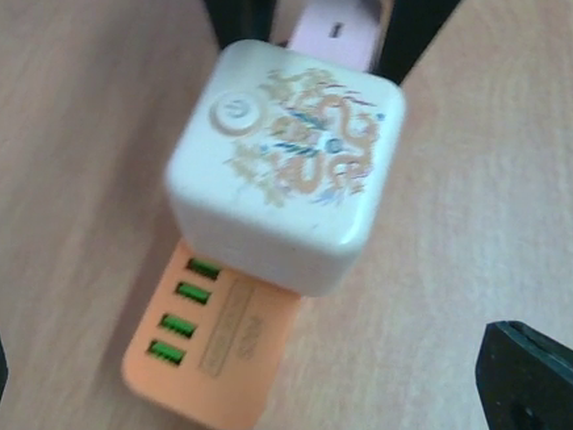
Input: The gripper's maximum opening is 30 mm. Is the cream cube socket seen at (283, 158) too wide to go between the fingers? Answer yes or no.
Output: Yes
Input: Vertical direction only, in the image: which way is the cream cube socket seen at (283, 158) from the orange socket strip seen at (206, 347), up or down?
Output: up
